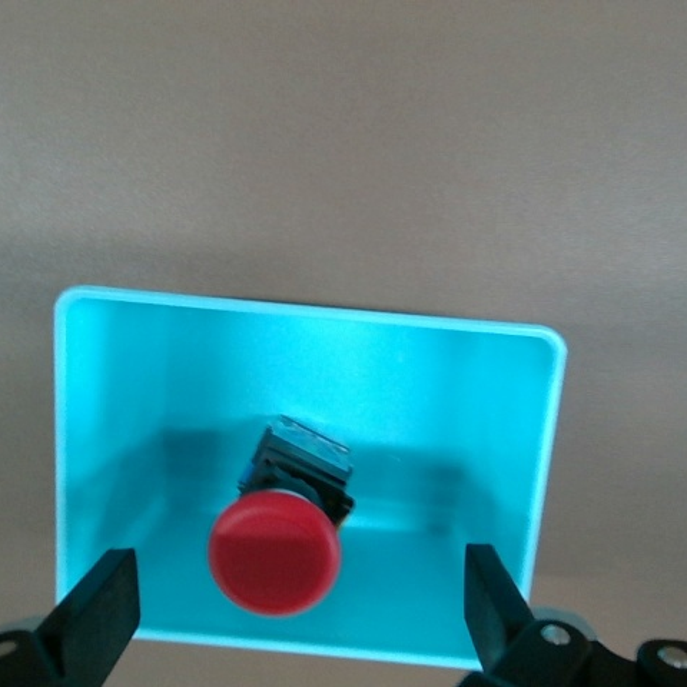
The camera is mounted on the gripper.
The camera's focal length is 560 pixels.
Euclidean distance the red button @ (272, 547) to the shallow turquoise plastic bin @ (171, 382) ... 3.9 inches
width across the red button ... 1.4 inches
the red button depth (from camera) ... 6.1 inches
camera depth of the shallow turquoise plastic bin ... 9.0 inches
